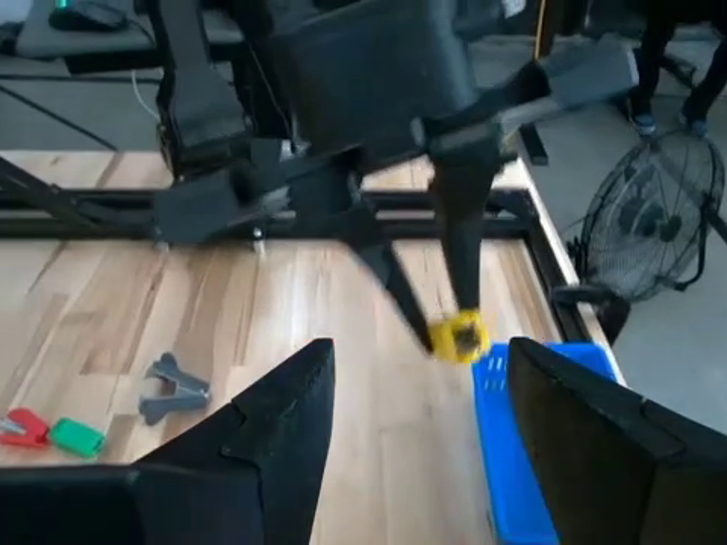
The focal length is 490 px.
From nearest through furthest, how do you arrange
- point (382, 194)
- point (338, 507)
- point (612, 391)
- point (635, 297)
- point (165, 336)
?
point (612, 391) < point (338, 507) < point (165, 336) < point (382, 194) < point (635, 297)

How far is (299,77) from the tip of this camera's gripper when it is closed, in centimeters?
8.4

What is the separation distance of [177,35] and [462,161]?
1.187 ft

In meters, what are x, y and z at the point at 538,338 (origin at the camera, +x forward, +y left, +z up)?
(0.479, -0.175, -0.066)

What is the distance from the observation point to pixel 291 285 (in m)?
0.53

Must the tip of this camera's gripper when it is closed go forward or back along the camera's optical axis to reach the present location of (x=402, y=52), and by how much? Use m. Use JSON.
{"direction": "forward", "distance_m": 0.019}

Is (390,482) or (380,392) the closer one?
(390,482)

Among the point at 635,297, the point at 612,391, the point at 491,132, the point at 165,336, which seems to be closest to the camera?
the point at 612,391

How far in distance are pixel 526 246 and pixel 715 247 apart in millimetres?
1847

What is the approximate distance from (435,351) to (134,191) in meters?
0.53

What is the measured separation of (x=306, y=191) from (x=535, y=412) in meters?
0.12

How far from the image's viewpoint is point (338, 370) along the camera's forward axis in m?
0.45

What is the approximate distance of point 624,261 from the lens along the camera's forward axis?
4.884 feet

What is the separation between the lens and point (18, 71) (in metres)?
2.85

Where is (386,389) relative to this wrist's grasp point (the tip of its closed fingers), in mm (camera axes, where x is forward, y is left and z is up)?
(329, -7, -87)

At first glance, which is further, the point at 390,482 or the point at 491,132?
the point at 390,482

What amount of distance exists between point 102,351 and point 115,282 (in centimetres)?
9.3

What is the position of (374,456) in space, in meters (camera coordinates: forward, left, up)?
(0.393, -0.010, -0.149)

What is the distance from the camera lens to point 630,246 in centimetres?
146.5

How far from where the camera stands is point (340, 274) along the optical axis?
0.54m

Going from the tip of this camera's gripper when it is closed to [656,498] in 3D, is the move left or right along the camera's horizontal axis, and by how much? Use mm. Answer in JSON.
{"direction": "right", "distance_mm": 20}

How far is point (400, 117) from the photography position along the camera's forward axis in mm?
138

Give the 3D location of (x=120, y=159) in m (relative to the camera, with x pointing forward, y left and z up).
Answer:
(0.691, 0.340, 0.158)

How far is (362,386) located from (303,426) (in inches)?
14.63

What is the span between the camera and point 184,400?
0.41m

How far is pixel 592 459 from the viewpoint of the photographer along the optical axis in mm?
70

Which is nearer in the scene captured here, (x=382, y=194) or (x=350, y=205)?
(x=350, y=205)
